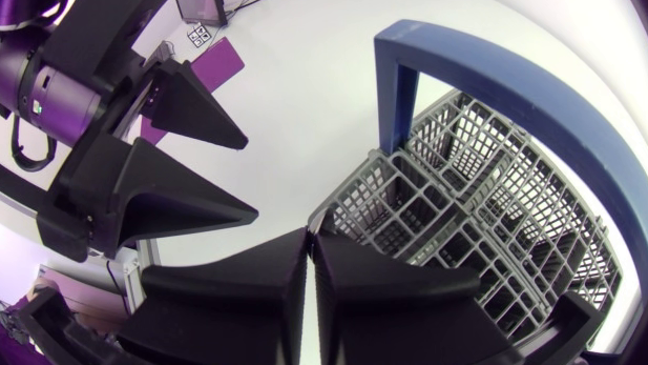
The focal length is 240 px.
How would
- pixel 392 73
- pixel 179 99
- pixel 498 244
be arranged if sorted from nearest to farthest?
1. pixel 392 73
2. pixel 498 244
3. pixel 179 99

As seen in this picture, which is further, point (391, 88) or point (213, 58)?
point (213, 58)

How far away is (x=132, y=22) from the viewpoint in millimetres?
60

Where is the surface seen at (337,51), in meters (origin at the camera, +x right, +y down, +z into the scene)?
(0.026, -0.230, 0.374)

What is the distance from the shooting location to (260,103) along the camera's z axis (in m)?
0.377

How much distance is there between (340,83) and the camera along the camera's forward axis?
33.9cm

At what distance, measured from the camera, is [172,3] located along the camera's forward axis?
828 mm

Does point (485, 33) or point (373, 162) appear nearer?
point (373, 162)

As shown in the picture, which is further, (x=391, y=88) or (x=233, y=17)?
(x=233, y=17)

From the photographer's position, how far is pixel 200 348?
0.101 ft

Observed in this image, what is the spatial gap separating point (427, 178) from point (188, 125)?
0.533 feet

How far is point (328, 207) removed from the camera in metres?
0.127

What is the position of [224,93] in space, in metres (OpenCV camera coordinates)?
(-0.201, -0.179, 0.429)

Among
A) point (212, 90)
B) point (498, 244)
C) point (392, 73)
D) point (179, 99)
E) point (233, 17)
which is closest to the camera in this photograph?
point (392, 73)

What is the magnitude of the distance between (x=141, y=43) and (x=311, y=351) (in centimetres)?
149.9

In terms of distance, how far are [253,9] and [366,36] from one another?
1.529 feet

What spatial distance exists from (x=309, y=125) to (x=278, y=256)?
281mm

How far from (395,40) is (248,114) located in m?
0.358

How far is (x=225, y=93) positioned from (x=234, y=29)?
0.302 m

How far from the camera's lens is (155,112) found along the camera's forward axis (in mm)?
135

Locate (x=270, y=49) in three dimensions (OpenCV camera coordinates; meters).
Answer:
(-0.112, -0.279, 0.441)

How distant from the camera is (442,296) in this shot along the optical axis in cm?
4.2

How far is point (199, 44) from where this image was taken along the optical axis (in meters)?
0.596
